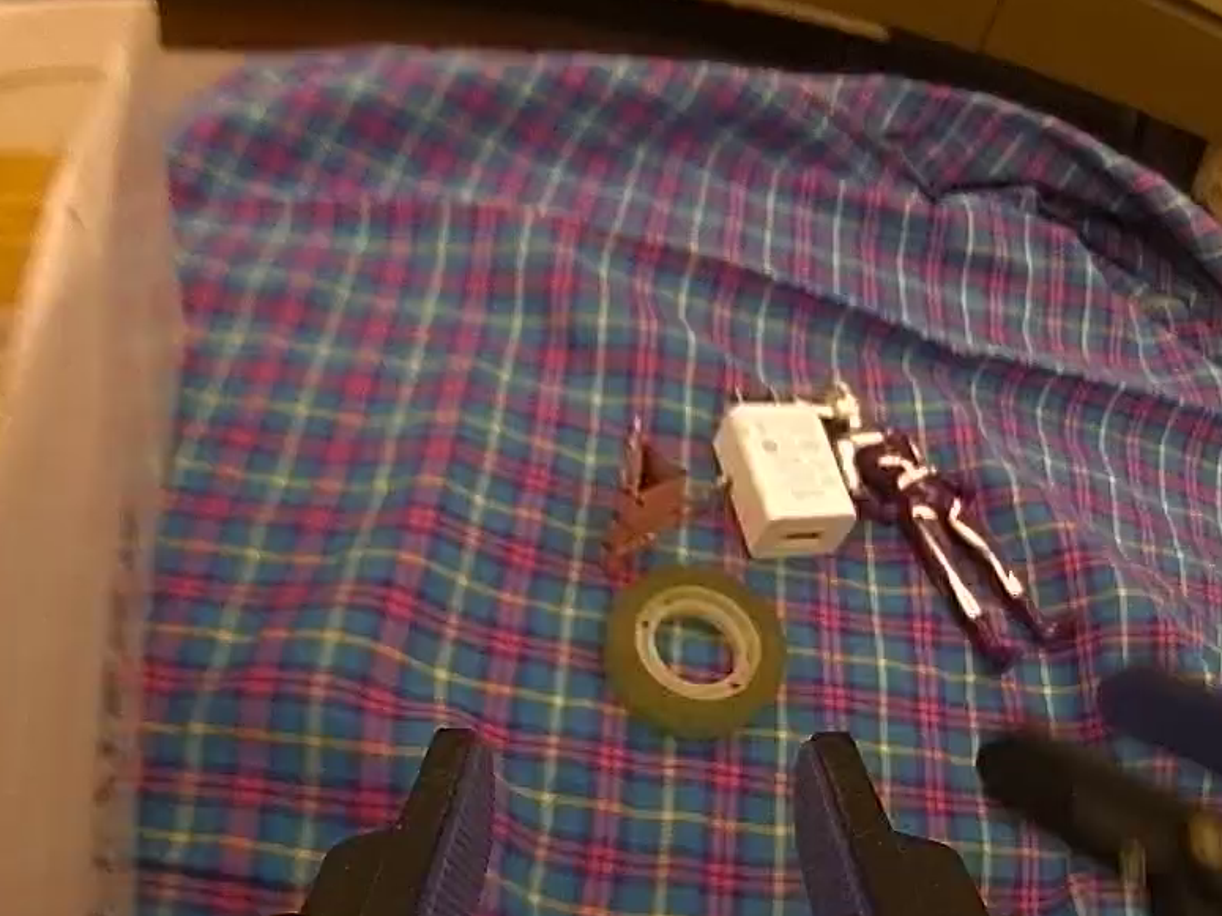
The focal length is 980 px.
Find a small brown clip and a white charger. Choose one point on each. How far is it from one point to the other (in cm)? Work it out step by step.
Small brown clip: pixel (645, 503), depth ≈ 25.3 cm
White charger: pixel (784, 480), depth ≈ 27.7 cm
Offset in the image plane ≈ 4.1 cm
Depth offset = 27.7 − 25.3 = 2.4 cm
Total distance = √(offset in the image plane² + depth offset²) = √(4.1² + 2.4²) = 4.8 cm
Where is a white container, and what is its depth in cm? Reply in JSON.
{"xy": [67, 346], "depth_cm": 14.0}
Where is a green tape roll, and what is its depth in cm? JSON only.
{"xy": [697, 653], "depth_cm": 25.7}
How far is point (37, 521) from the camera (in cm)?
12.6
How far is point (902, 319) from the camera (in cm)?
34.6
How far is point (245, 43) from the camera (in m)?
1.229
